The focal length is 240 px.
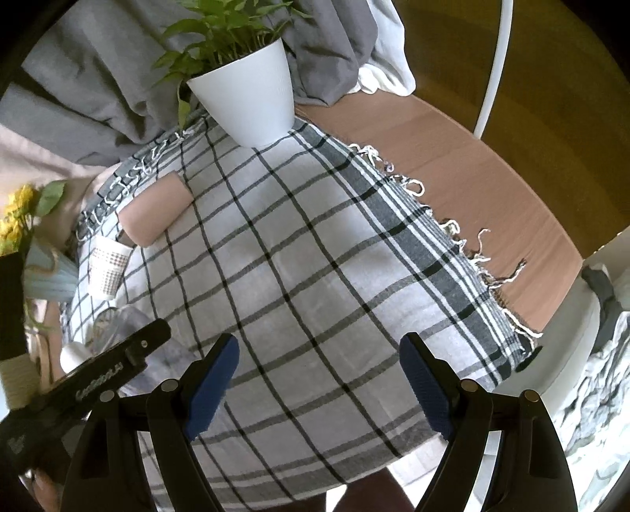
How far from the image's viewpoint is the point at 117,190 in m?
0.365

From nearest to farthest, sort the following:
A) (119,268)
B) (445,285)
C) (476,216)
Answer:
(445,285) → (476,216) → (119,268)

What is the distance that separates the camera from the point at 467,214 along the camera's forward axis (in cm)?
23.9

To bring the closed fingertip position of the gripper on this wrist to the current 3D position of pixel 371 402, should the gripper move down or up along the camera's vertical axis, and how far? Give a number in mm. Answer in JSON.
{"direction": "down", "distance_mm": 82}

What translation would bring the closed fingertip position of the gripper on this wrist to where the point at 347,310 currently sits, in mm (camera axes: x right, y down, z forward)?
(26, 1, 96)

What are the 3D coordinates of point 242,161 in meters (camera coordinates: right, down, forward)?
(-0.114, -0.165, 0.327)

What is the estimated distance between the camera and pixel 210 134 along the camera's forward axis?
37.4 centimetres

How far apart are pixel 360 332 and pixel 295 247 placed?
11.1cm

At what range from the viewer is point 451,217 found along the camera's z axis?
0.791 ft

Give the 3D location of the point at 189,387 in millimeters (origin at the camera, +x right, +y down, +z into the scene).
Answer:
(-46, 42, 70)

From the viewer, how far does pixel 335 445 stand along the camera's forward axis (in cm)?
18.2

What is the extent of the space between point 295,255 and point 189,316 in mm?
147

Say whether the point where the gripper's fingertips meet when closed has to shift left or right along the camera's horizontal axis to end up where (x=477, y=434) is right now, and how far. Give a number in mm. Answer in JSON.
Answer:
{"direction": "right", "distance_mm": 46}

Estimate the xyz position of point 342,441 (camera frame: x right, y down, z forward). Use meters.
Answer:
(0.022, 0.157, 0.183)

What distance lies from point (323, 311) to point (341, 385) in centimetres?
7.3

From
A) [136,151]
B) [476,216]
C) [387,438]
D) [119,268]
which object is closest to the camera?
[387,438]

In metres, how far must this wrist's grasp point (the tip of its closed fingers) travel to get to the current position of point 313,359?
0.098

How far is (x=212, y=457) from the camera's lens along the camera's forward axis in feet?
0.629

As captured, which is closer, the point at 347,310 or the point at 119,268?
the point at 347,310

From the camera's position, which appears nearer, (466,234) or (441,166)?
(466,234)

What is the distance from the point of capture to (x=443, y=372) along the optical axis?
0.251 feet

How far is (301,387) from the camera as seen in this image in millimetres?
208

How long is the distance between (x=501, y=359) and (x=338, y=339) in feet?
0.549

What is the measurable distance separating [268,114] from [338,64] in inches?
5.79

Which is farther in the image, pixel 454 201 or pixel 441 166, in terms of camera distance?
pixel 441 166

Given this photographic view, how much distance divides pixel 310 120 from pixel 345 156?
118 mm

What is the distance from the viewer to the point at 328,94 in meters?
0.331
